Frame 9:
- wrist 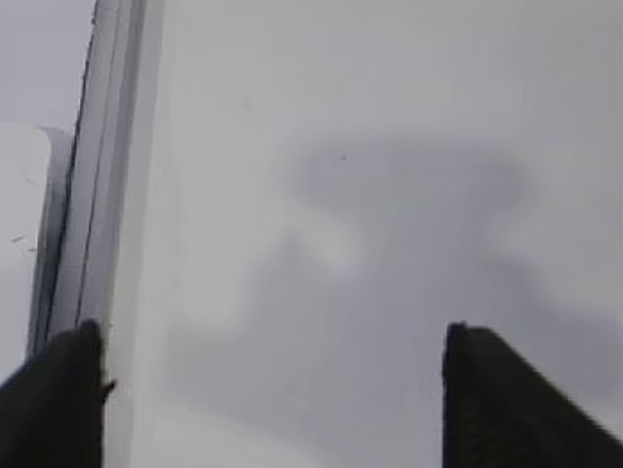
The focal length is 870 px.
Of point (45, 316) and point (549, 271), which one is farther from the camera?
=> Point (549, 271)
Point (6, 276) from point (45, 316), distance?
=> 0.026 m
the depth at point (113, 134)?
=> 0.363 m
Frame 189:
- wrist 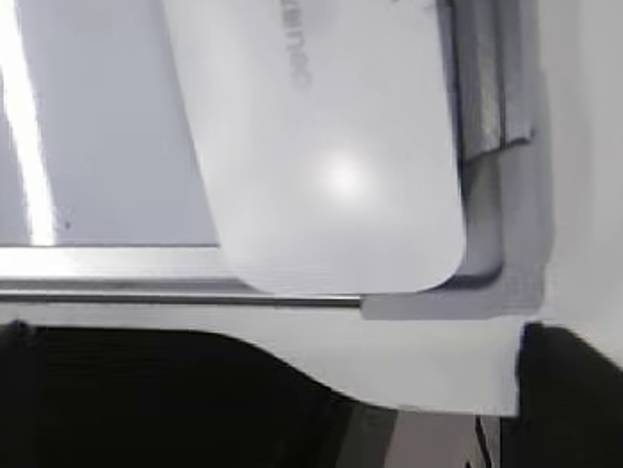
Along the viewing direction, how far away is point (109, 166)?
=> 0.254 m
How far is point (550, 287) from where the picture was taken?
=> 0.249 m
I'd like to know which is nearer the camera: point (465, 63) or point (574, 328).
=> Point (465, 63)
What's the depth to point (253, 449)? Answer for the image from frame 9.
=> 0.311 m
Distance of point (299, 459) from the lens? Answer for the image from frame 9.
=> 0.311 m
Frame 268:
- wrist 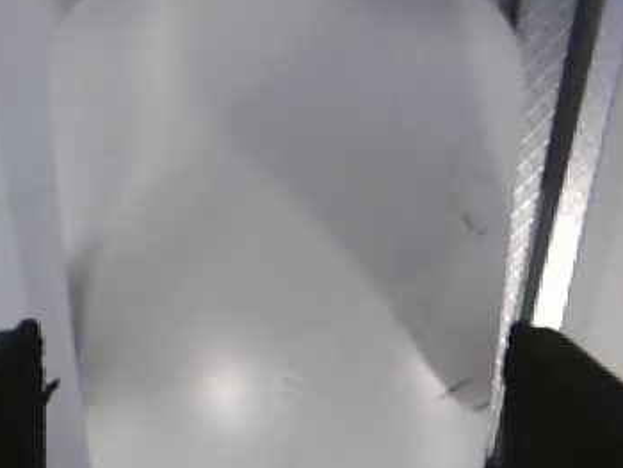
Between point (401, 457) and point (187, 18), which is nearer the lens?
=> Point (187, 18)
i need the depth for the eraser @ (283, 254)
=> 0.121 m
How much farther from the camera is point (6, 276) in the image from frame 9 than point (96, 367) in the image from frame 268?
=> 0.159 m
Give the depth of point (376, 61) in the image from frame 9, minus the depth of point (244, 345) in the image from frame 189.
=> 0.106 m
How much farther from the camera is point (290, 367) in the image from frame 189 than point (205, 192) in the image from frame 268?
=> 0.186 m
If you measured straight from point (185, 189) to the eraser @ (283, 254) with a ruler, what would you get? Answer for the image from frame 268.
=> 0.016 m
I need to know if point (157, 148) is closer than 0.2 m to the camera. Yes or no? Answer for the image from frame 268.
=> Yes
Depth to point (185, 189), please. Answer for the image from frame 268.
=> 0.118 m
